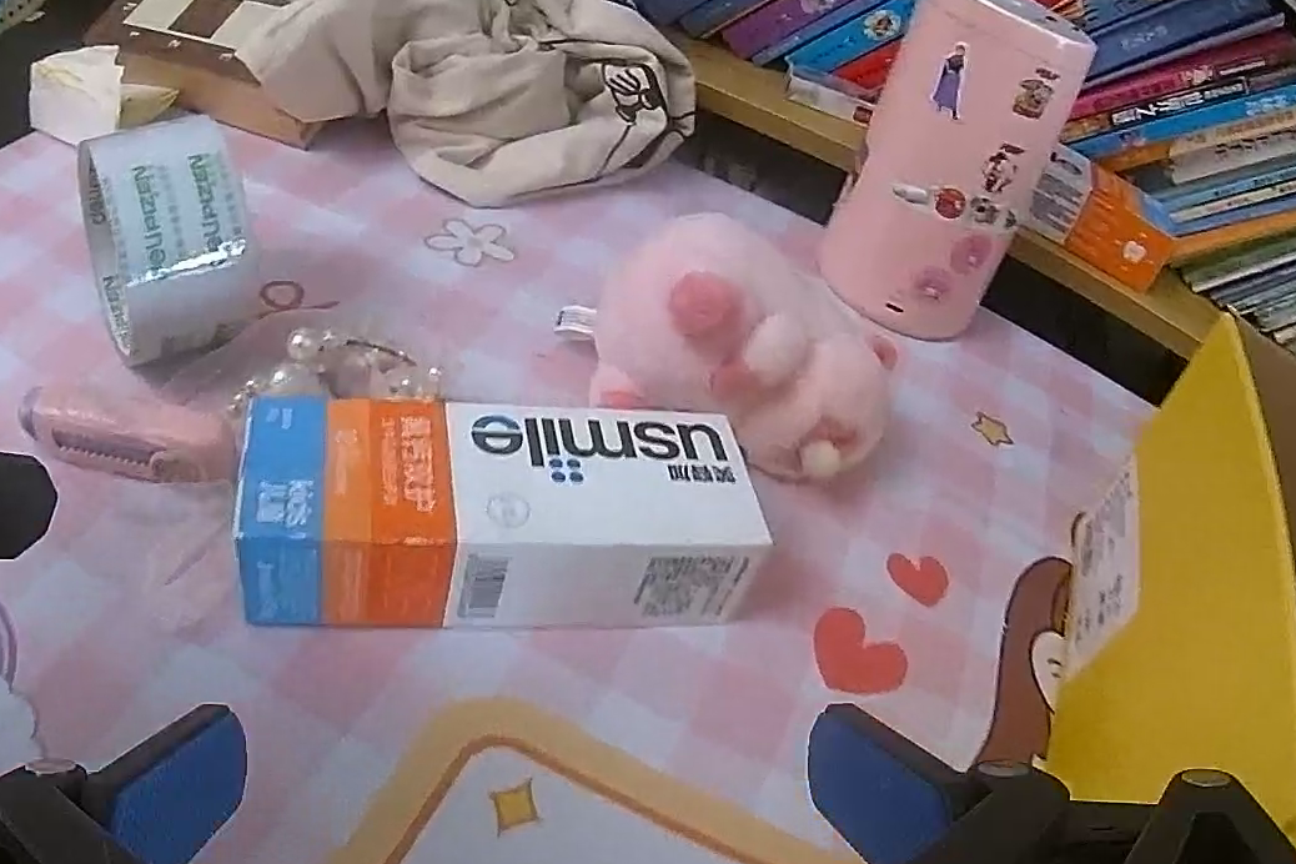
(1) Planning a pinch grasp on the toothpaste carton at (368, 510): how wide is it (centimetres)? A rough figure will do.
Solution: 6cm, roughly.
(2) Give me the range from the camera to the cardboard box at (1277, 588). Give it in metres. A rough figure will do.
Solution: 0.17m.
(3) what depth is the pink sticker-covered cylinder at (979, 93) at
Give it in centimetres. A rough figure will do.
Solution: Close to 32cm.
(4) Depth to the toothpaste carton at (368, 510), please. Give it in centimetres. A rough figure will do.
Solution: That's 24cm.
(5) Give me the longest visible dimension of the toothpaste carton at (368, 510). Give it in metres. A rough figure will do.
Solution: Roughly 0.14m at its longest.
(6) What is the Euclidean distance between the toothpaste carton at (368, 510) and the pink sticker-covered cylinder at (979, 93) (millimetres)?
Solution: ~295mm
